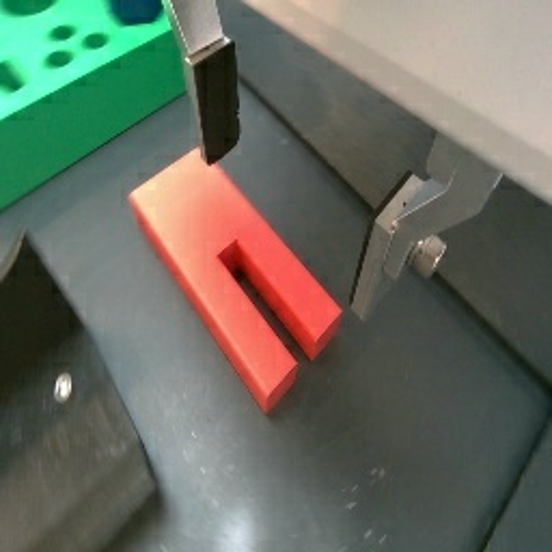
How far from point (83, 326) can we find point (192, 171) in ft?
0.364

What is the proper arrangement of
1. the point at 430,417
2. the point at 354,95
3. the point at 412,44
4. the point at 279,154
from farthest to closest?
the point at 279,154 → the point at 354,95 → the point at 430,417 → the point at 412,44

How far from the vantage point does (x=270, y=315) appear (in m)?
0.229

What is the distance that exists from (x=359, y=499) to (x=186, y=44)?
0.613ft

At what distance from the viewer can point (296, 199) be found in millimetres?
277

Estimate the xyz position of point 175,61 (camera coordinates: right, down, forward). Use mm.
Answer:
(-87, -150, 311)

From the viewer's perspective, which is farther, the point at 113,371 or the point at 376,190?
the point at 376,190

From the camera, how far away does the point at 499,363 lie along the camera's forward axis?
0.721 feet

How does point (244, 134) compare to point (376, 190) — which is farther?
point (244, 134)

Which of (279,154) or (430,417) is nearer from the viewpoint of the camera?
(430,417)

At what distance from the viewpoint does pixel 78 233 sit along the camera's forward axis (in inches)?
10.05

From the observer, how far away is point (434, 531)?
177 mm

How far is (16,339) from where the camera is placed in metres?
0.183

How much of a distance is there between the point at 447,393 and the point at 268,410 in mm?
113

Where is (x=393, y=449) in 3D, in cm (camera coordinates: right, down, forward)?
(7.2, 7.6, 19.4)

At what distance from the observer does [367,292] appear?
12.7 cm

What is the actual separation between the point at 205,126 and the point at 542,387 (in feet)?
0.774

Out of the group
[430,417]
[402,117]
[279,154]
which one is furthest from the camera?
[279,154]

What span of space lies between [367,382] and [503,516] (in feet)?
0.271

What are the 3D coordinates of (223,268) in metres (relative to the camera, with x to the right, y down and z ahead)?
(-0.030, -0.004, 0.216)

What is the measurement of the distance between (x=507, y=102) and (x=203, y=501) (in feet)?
0.602

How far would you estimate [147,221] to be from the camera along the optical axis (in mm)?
233

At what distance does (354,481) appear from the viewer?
18.6 cm
